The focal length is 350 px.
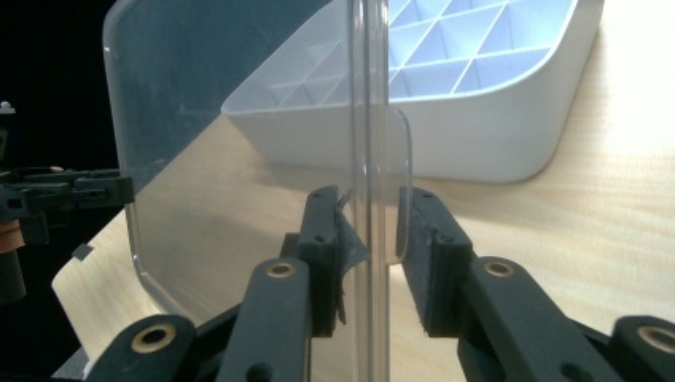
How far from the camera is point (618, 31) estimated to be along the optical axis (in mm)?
276

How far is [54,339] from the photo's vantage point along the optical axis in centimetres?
91.0

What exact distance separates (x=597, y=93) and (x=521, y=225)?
0.124 m

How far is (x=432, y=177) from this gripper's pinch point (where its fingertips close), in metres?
0.166

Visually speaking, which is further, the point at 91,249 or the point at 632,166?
the point at 91,249

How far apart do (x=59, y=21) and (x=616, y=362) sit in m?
1.079

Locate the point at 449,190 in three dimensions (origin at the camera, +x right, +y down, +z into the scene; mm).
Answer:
(81, 0, 248)

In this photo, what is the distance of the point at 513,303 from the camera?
60 mm

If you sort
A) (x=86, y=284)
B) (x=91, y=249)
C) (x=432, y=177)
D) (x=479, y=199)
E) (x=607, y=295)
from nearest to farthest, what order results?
(x=607, y=295) → (x=479, y=199) → (x=432, y=177) → (x=86, y=284) → (x=91, y=249)

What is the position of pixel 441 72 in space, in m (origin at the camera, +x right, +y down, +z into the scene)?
(0.082, -0.093, 0.271)

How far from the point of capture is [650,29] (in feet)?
0.861

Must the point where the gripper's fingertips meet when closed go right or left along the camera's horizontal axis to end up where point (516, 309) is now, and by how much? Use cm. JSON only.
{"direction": "right", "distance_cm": 2.2}

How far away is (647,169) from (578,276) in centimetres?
7.8

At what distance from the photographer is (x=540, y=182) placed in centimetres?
21.9

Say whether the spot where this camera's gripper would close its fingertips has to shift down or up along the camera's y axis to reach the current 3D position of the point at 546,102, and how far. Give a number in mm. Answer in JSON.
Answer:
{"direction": "up", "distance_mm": 55}

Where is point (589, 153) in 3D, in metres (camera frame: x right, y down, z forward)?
(0.159, -0.023, 0.216)

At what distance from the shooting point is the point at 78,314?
0.362m

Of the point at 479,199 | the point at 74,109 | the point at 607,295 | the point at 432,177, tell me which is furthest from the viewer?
the point at 74,109

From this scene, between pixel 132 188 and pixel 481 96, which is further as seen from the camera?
pixel 132 188

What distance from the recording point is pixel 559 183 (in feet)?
0.695

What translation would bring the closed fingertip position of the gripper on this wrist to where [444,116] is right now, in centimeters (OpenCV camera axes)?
(5.6, -5.0, 9.4)

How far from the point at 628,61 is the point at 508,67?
0.094 meters

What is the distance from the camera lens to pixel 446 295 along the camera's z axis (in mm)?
75

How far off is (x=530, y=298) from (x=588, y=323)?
13.4cm

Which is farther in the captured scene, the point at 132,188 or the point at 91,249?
the point at 91,249

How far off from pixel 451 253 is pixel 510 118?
0.146 metres

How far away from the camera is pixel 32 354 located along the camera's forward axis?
888mm
